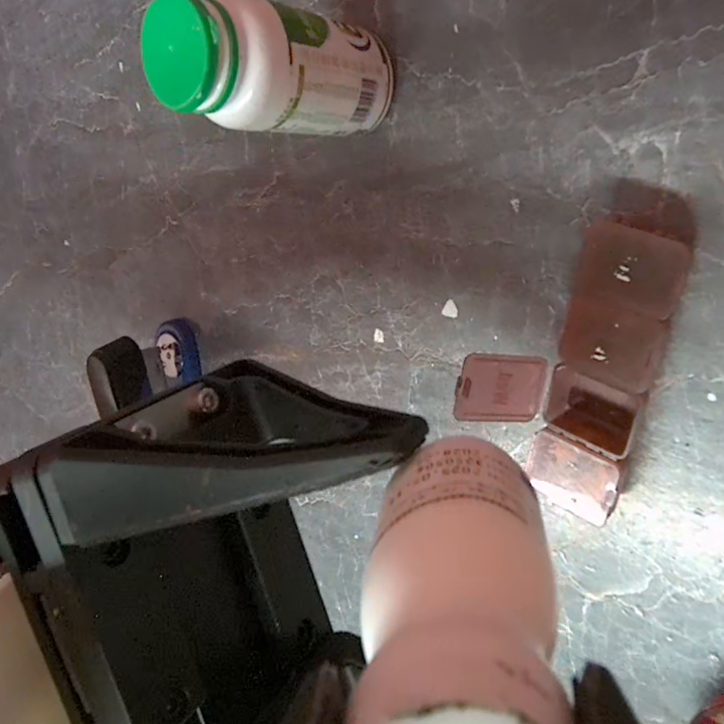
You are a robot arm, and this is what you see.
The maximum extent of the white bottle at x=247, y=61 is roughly 11.0 centimetres.
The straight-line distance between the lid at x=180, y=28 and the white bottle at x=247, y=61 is 2.5 centimetres.
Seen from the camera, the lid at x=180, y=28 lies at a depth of 25.0 centimetres.
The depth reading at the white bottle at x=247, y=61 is 26.0 centimetres.
